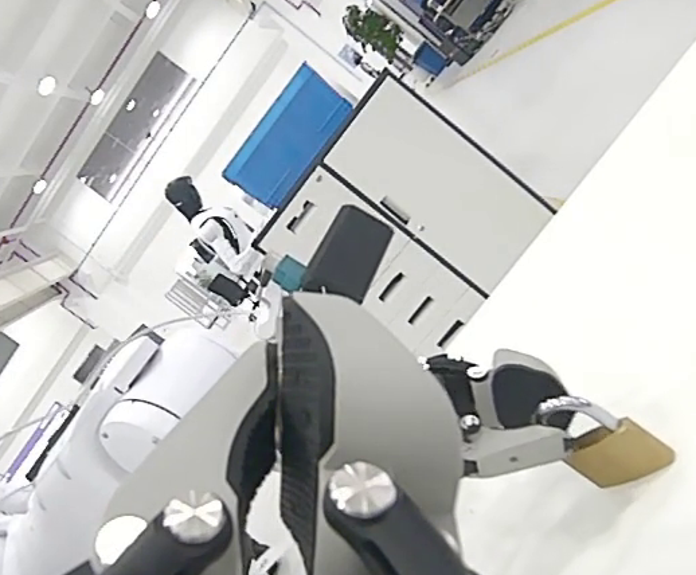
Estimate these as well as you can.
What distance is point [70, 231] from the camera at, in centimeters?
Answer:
Roughly 537.8 cm
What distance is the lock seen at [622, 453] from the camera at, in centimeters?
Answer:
Roughly 31.8 cm
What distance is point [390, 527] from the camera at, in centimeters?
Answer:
Roughly 8.3 cm
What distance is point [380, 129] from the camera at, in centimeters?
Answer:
Roughly 164.2 cm
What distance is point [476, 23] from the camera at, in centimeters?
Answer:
Roughly 495.7 cm
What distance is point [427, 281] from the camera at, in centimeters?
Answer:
Roughly 170.5 cm
